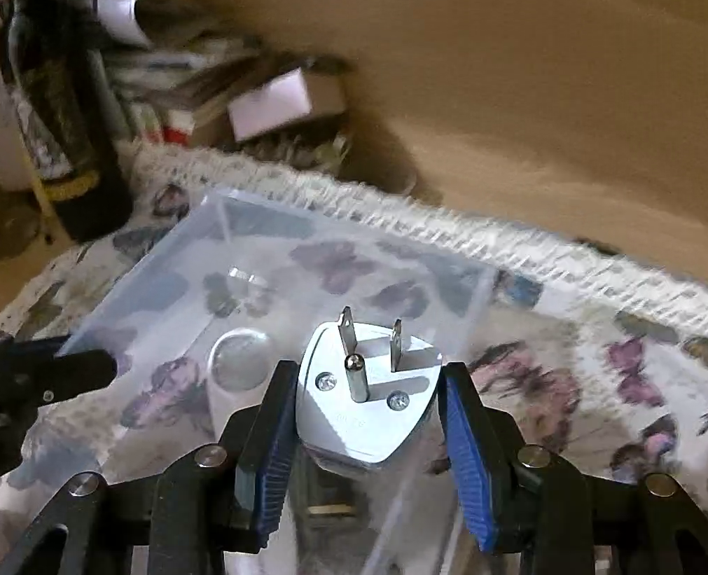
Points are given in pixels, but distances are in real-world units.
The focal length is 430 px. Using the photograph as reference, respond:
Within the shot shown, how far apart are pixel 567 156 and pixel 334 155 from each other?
0.612 ft

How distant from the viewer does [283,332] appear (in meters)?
0.259

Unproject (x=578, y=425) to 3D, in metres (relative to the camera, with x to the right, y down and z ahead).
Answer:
(0.124, 0.079, 0.211)

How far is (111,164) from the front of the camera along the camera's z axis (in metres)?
0.313

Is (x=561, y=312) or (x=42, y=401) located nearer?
(x=42, y=401)

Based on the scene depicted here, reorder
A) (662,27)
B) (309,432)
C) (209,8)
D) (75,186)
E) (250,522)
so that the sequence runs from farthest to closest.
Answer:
(209,8), (75,186), (662,27), (309,432), (250,522)

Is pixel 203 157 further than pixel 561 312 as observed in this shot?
Yes

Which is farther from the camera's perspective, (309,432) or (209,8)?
(209,8)

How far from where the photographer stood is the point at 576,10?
226mm

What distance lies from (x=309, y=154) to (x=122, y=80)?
0.163 meters

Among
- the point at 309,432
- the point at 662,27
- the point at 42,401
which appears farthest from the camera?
the point at 662,27

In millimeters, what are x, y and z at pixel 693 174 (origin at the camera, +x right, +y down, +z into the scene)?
(271, -88, 258)

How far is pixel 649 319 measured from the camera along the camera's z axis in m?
0.255

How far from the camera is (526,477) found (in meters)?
0.071

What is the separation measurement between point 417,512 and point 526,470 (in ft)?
0.438

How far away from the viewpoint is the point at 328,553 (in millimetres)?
170

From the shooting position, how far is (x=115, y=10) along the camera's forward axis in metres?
0.232

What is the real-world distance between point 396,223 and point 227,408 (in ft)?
0.587

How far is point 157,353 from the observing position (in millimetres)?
241

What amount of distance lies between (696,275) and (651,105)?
168 mm

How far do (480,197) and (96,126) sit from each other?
0.330 metres

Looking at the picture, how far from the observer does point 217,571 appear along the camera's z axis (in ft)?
0.175

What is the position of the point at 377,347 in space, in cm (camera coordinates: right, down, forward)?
(0.7, 1.7, 11.9)
